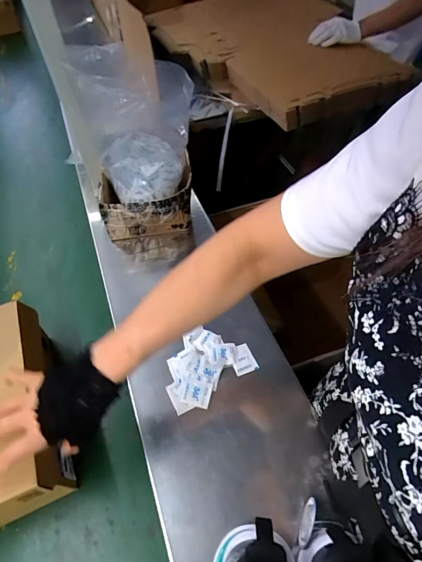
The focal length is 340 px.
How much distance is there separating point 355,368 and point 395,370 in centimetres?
3.1

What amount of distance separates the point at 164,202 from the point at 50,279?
265 mm

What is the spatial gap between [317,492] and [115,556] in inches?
10.41

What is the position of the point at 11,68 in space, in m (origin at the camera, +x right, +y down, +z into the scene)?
(-0.722, -0.768, 1.212)

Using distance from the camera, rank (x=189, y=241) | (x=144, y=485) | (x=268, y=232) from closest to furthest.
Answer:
(x=268, y=232) < (x=144, y=485) < (x=189, y=241)

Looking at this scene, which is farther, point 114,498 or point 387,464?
point 114,498

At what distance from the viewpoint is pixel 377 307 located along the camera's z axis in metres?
0.211

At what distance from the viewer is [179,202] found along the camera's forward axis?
606 mm

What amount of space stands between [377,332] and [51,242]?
663 millimetres

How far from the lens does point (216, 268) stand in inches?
12.49

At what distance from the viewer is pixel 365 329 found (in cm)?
21.7

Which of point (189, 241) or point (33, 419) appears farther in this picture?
point (189, 241)

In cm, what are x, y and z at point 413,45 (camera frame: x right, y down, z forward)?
(71.2, -82.7, 118.1)

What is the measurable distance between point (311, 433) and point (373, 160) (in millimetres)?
401

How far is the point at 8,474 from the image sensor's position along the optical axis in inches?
12.87

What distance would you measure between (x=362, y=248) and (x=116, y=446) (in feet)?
1.415

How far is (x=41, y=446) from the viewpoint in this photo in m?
0.322

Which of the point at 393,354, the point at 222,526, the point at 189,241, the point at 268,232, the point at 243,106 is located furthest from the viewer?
the point at 243,106

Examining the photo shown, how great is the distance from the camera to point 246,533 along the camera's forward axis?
36.1 cm

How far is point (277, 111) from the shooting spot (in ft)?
2.903

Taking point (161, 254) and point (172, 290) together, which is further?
point (161, 254)

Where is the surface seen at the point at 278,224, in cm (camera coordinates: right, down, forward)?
(6.1, -5.1, 30.4)

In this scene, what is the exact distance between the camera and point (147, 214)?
61.5 cm
